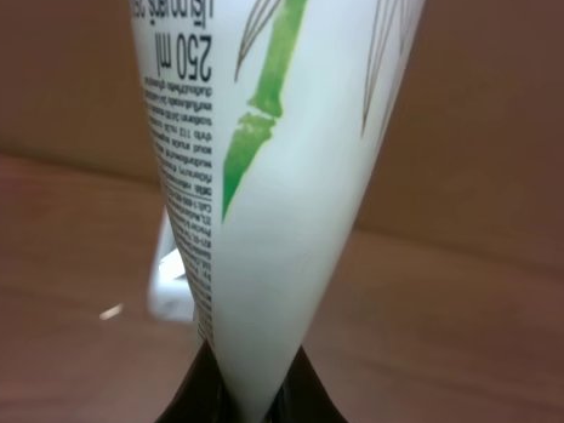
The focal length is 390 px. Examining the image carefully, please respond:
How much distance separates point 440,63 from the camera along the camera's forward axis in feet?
1.024

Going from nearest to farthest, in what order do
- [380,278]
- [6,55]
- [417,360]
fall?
[6,55] < [417,360] < [380,278]

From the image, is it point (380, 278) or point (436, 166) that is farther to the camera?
point (380, 278)

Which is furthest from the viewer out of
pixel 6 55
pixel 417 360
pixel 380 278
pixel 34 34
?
pixel 380 278

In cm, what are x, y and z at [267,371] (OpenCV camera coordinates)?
(-0.3, 2.7, 6.8)

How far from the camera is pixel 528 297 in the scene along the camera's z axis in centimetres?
49.2

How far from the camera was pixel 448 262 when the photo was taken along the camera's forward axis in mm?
500

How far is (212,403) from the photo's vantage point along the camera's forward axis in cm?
6.2

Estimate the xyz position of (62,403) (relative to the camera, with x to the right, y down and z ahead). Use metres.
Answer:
(-0.205, 0.179, 0.351)

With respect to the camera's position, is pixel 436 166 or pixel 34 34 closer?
pixel 34 34

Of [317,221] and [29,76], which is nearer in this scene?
[317,221]

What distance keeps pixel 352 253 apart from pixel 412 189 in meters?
0.105

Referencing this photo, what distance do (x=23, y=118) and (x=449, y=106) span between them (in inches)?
17.81

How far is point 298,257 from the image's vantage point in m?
0.063

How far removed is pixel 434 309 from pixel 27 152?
1.767 ft

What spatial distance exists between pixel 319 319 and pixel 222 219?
1.300ft

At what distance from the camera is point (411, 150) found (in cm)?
39.4

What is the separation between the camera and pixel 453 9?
27.7cm

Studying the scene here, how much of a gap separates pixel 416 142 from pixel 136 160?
0.318 metres

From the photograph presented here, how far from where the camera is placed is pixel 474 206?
45.0cm

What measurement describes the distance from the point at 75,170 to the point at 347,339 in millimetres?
389

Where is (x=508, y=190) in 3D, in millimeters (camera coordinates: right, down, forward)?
(232, -21, 421)

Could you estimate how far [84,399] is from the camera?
35.6 cm
